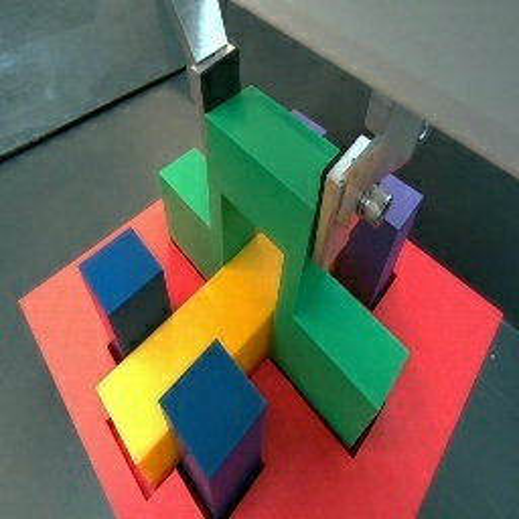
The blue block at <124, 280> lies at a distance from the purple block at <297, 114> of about 14.5 cm.
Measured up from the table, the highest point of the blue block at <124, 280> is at 10.8 cm.
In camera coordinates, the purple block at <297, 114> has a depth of 22.3 cm.
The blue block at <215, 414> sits 11.9 cm from the camera.
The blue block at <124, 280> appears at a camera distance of 14.9 cm.
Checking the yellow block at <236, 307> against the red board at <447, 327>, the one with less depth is the yellow block.
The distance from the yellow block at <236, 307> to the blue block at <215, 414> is 6.2 cm.
